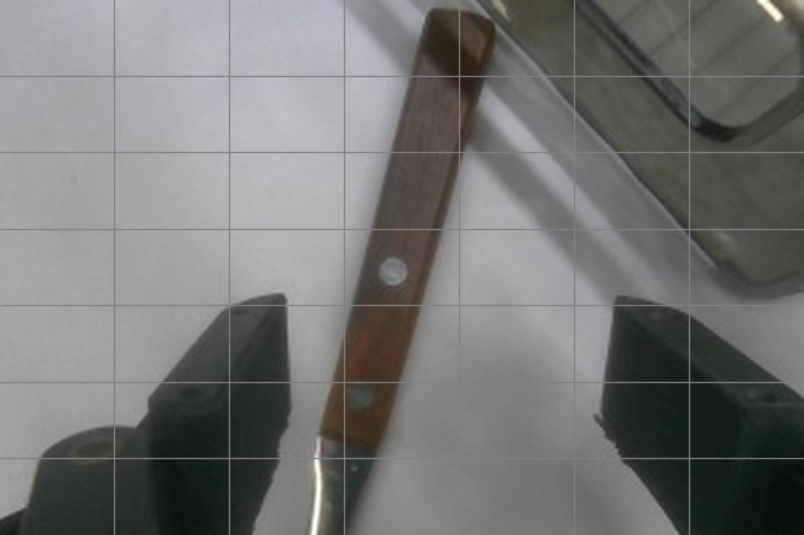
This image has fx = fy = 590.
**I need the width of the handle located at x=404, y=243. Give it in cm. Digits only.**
1.4

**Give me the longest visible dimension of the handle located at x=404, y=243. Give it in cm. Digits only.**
9.8

